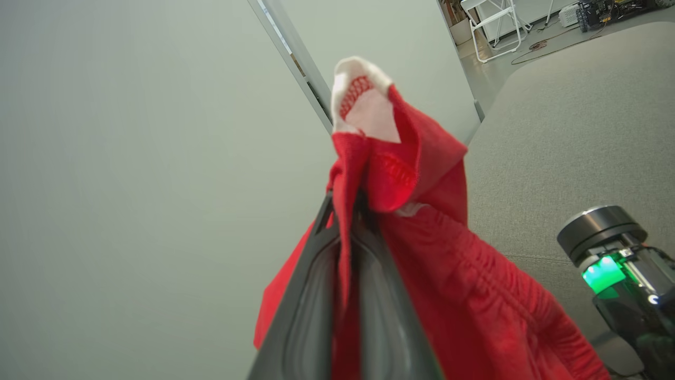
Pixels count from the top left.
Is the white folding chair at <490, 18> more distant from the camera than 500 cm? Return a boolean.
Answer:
False
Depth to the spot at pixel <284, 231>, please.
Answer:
From where the picture was taken, the spot at pixel <284, 231> is about 61.1 cm away.
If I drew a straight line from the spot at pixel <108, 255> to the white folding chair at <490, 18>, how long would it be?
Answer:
In the real scene, the spot at pixel <108, 255> and the white folding chair at <490, 18> are separated by 376.5 cm, point to point.
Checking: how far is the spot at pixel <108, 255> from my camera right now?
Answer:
Relative to the camera, the spot at pixel <108, 255> sits at a depth of 39.7 cm.
